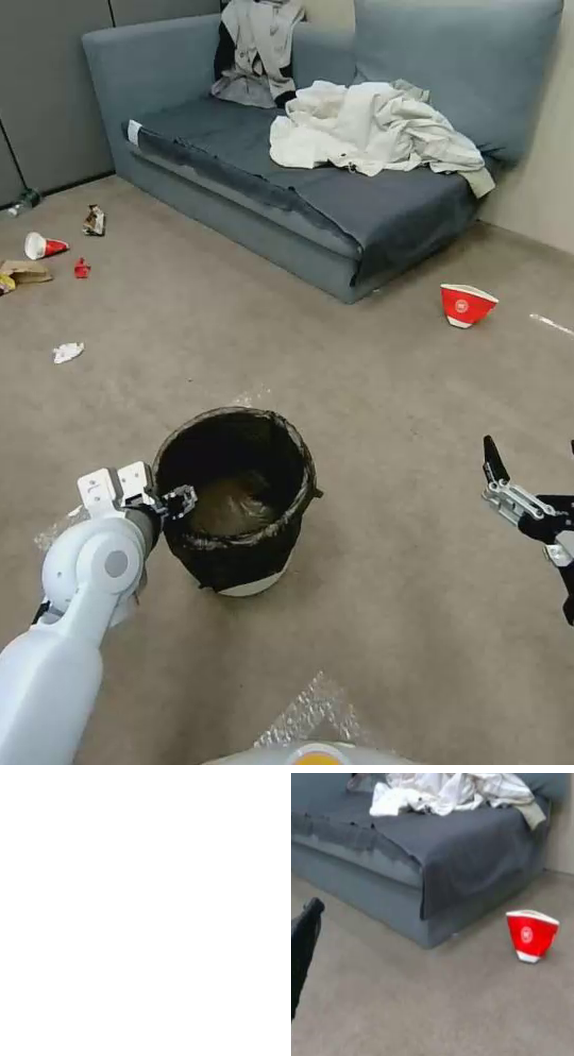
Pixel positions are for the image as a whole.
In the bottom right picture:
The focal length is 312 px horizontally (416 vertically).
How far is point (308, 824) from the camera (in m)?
1.413
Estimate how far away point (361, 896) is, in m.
1.275
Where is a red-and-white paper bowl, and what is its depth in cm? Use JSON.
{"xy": [532, 934], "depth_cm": 90.9}
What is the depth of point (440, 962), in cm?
98.6
